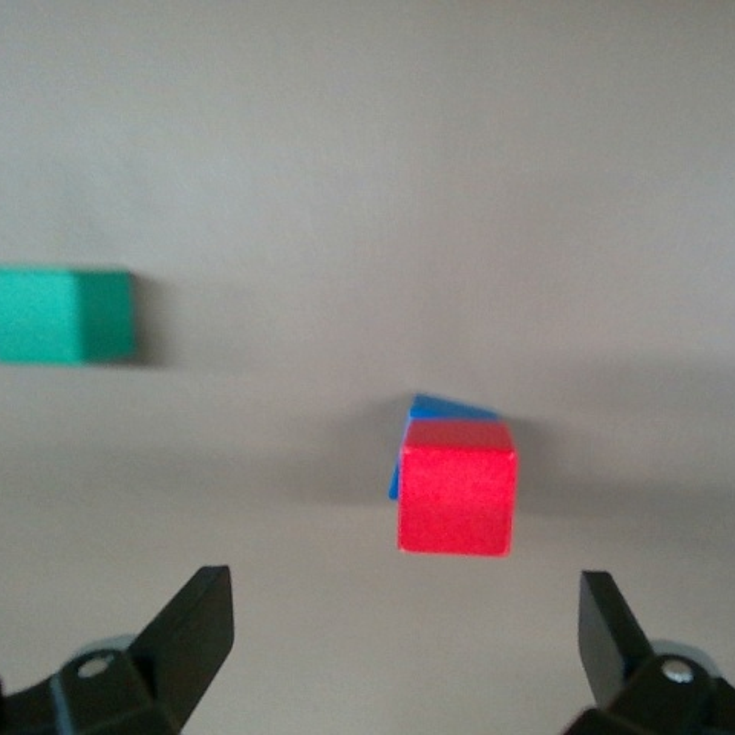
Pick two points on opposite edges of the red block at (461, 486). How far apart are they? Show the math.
Physical size ≈ 5.2 cm
Edges: (401, 485), (515, 488)
Size in the image = √((515 - 401)² + (488 - 485)²) = 114 px
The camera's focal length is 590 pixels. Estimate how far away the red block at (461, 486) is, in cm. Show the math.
Depth = focal length · physical size / size in the image = 590 · 5.2 / 114 = 26.9 cm
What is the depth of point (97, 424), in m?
0.359
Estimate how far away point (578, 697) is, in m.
0.377
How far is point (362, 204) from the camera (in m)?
0.337
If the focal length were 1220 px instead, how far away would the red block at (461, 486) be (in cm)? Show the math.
Depth = focal length · physical size / size in the image = 1220 · 5.2 / 114 = 55.6 cm
